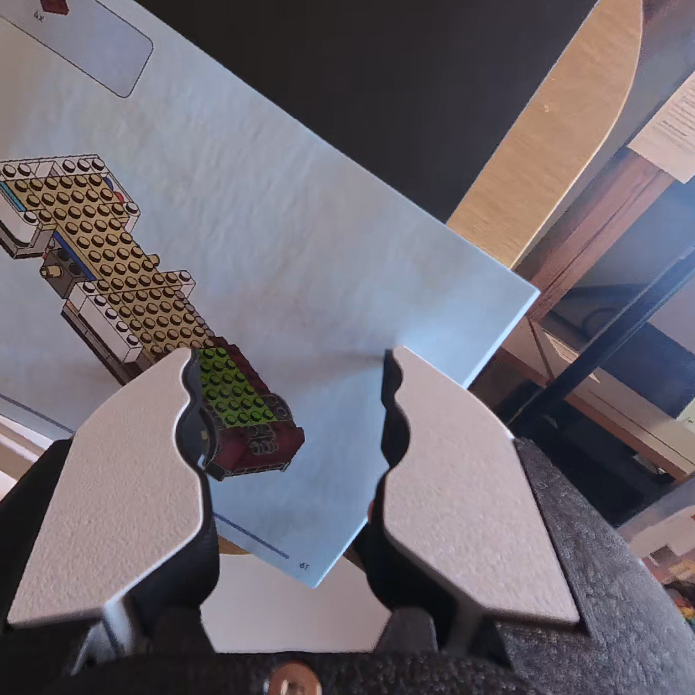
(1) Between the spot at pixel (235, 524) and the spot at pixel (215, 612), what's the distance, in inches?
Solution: 7 inches
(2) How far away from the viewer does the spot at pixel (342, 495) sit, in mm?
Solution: 150 millimetres
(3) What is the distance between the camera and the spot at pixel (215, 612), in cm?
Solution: 28 centimetres
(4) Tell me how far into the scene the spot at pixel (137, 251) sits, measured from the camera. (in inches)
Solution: 5 inches
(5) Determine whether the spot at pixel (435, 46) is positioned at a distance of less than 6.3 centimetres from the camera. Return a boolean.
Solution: False
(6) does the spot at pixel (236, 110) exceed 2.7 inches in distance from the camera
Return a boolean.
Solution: True
